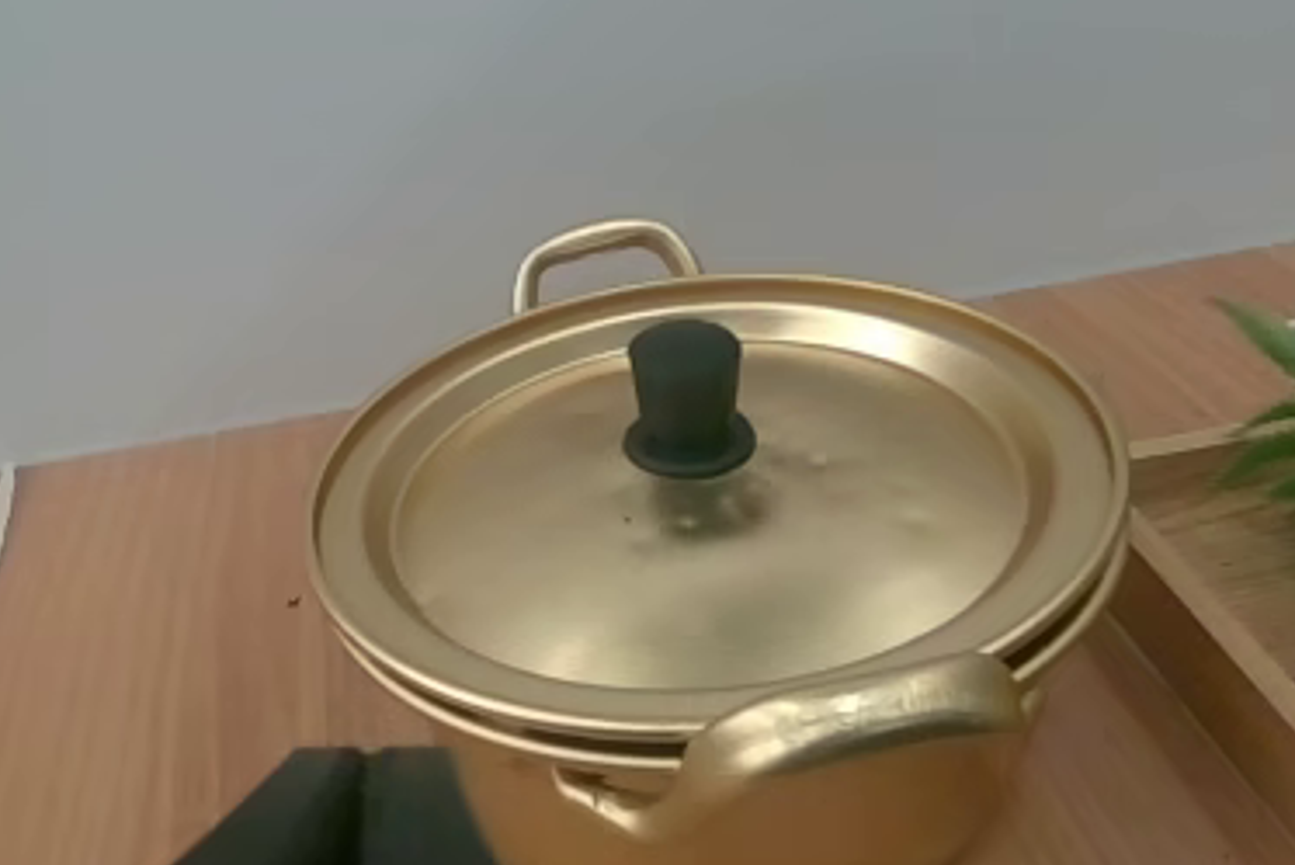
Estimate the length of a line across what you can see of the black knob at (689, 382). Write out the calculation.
Actual size ~ 3.2 cm
Opposite edges: (689, 321), (689, 477)
Size in the image = 477 - 321 = 156 px
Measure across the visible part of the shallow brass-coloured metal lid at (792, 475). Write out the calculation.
Actual size ~ 16.7 cm
Opposite edges: (324, 595), (1091, 399)
Size in the image = sqrt((1091 - 324)**2 + (595 - 399)**2) = 792 px
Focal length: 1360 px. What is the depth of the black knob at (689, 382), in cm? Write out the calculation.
Distance from the camera = focal length * actual size / size in the image = 1360 * 3.2 / 156 = 27.9 cm
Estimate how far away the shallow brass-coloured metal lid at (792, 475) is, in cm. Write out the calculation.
Distance from the camera = focal length * actual size / size in the image = 1360 * 16.7 / 792 = 28.7 cm
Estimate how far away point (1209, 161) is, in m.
0.49
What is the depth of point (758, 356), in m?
0.33
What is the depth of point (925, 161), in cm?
48.0
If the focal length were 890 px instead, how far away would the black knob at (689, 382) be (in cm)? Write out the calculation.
Distance from the camera = focal length * actual size / size in the image = 890 * 3.2 / 156 = 18.3 cm
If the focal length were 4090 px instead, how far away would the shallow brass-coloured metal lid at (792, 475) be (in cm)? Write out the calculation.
Distance from the camera = focal length * actual size / size in the image = 4090 * 16.7 / 792 = 86.2 cm
